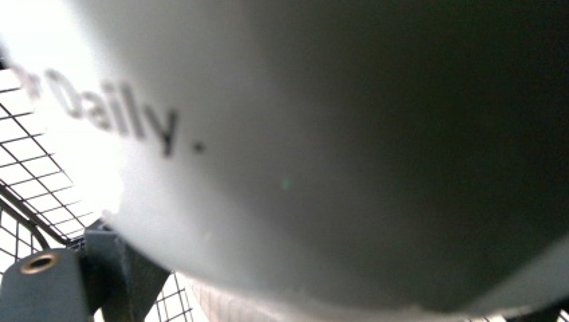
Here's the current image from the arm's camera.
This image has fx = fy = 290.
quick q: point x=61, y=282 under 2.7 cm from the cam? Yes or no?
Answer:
no
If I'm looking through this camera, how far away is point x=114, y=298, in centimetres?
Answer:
6.9
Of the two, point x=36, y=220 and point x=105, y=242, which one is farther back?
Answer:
point x=36, y=220
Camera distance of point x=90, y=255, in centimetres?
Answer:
6.6
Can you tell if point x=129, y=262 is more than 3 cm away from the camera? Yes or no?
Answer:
yes
